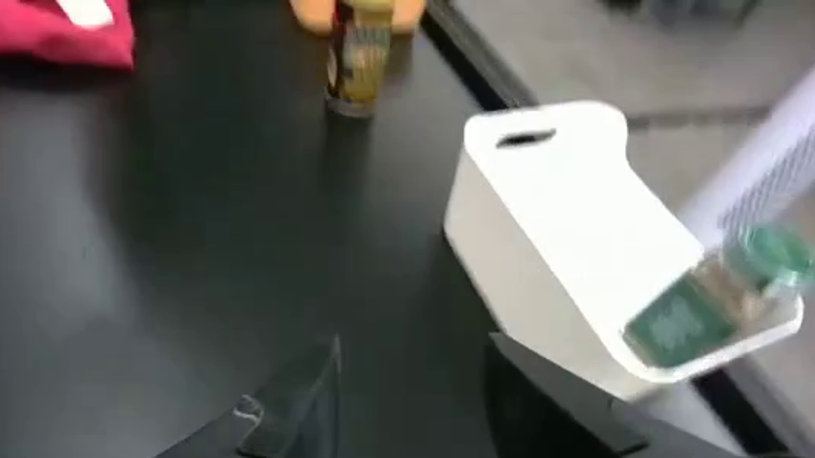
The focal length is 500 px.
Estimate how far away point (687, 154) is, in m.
2.067
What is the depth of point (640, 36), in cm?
270.5
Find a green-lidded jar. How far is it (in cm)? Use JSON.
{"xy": [752, 276], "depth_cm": 25.5}
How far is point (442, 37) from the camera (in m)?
0.546
